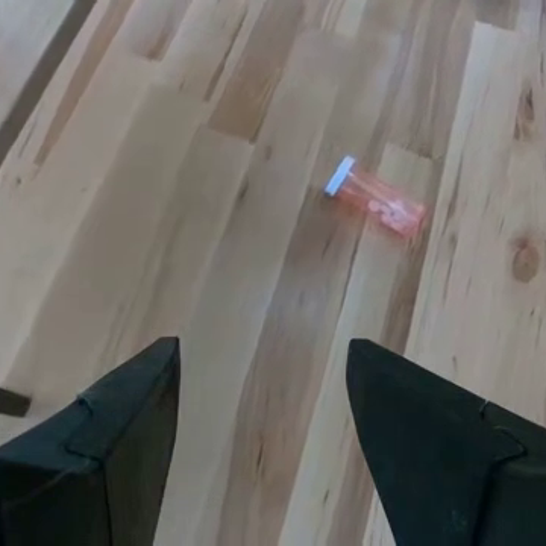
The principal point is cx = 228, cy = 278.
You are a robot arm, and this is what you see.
Report the 3D vector pointing from the gripper's fingertips to the pink bottle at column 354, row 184. Axes: x right, y down, z forward. Units: cm.
(7.4, -8.1, 21.6)
